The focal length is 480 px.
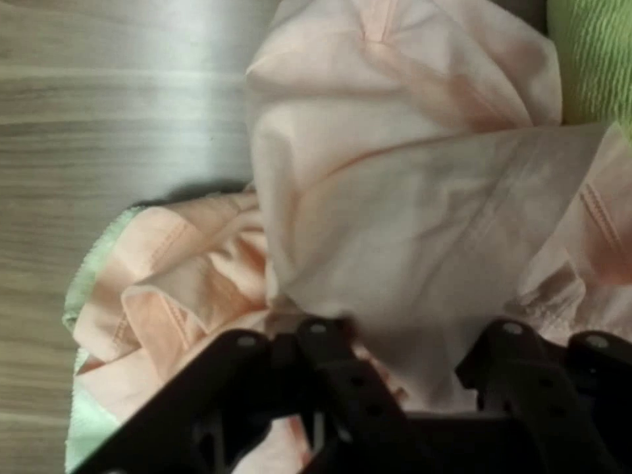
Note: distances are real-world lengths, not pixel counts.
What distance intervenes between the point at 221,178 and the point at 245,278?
0.175 feet

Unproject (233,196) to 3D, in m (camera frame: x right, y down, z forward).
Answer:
(-0.035, -0.017, 0.200)

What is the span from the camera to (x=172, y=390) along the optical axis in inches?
3.88

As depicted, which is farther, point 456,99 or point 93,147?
point 93,147

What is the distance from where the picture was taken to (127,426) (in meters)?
0.088

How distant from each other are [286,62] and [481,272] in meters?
0.091

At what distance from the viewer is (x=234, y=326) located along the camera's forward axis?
168 mm

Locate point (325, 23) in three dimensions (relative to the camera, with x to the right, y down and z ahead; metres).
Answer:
(0.003, -0.071, 0.160)

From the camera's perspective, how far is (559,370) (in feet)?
0.336

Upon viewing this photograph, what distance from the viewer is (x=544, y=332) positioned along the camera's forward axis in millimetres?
144

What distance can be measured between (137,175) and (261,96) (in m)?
0.083

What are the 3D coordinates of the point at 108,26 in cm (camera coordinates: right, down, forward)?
(-8.3, -8.4, 19.1)

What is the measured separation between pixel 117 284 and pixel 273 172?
9.1 centimetres

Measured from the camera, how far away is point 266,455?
156 mm

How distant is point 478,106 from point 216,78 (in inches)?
4.05

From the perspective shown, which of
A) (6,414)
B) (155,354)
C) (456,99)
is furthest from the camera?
(6,414)

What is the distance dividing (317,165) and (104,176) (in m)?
0.110

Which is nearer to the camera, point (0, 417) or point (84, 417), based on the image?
point (84, 417)

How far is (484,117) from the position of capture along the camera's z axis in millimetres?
160

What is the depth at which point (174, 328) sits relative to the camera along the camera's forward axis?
182mm

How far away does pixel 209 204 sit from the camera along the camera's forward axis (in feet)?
0.650

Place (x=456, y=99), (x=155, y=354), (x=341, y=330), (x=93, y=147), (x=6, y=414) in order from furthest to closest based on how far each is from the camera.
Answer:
1. (x=6, y=414)
2. (x=93, y=147)
3. (x=155, y=354)
4. (x=456, y=99)
5. (x=341, y=330)

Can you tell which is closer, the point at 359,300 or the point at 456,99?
the point at 359,300
